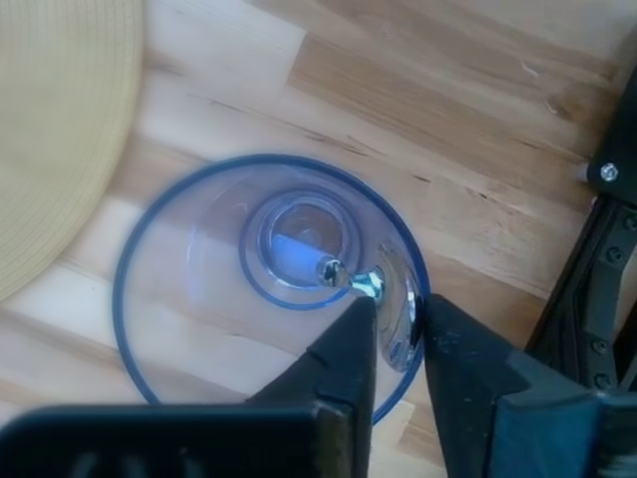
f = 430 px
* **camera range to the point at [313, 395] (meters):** 0.061
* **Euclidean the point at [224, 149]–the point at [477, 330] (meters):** 0.209
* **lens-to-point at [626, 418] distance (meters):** 0.034
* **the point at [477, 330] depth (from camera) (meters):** 0.081
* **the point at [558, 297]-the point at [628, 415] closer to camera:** point at [628, 415]
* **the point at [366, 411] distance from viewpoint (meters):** 0.077
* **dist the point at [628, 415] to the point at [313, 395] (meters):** 0.039
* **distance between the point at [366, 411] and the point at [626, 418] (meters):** 0.049
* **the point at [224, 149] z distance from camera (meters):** 0.259
